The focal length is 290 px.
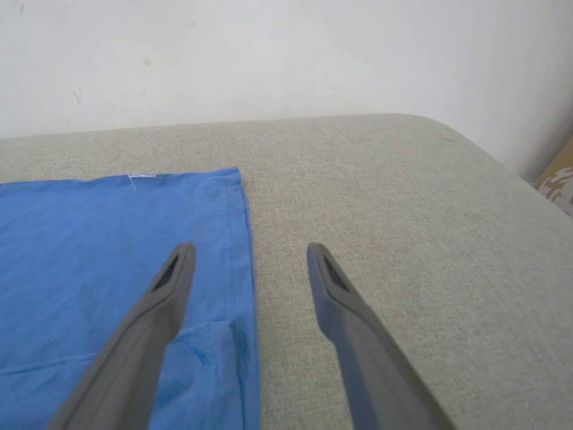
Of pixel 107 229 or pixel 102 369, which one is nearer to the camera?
pixel 102 369

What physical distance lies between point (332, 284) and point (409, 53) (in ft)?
1.895

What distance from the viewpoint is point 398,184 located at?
300 mm

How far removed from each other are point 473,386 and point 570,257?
164mm

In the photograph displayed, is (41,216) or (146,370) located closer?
(146,370)

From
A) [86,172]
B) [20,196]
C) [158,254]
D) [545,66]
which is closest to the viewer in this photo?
[158,254]

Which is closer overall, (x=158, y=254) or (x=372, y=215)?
(x=158, y=254)

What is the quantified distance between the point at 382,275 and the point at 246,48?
1.367 ft

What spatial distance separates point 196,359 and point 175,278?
94 mm

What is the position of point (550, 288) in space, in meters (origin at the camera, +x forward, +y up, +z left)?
(0.228, -0.054, -0.191)

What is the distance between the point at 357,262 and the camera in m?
0.220

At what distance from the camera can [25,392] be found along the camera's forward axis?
13.4cm

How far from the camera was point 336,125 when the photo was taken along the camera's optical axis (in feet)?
1.332

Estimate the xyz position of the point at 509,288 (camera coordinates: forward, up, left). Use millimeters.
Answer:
(222, -52, -157)

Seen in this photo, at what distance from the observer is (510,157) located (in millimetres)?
782

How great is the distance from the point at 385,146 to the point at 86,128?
1.609 ft

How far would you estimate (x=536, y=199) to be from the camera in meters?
0.312

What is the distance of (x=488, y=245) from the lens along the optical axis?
9.86 inches

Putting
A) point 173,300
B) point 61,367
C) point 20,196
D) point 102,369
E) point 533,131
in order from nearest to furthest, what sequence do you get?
point 102,369 < point 173,300 < point 61,367 < point 20,196 < point 533,131

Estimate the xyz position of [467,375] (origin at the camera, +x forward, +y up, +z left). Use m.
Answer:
(0.175, -0.091, -0.102)

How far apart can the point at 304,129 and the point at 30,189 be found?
0.308 metres

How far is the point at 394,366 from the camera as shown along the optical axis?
0.212 feet

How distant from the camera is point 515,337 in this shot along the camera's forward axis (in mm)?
196
